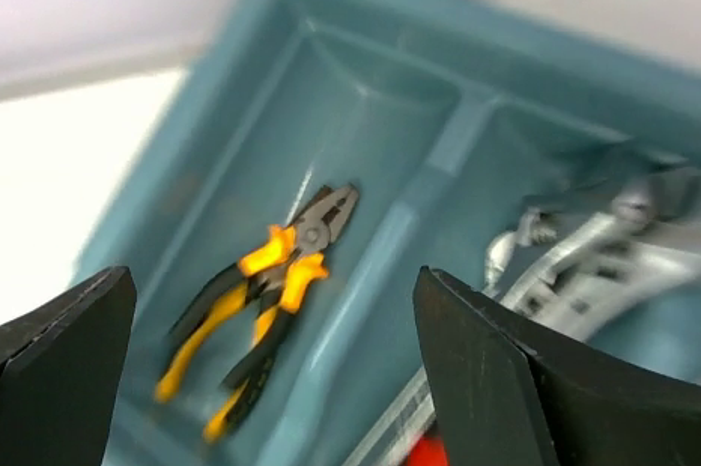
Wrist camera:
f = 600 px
- If we cropped this photo down to only its left half, would the silver wrenches at 606,253 still be in it?
- no
- Suppose the picture is rotated 270 degrees counterclockwise. Is the silver wrenches at 606,253 then in the bottom or top half?
- bottom
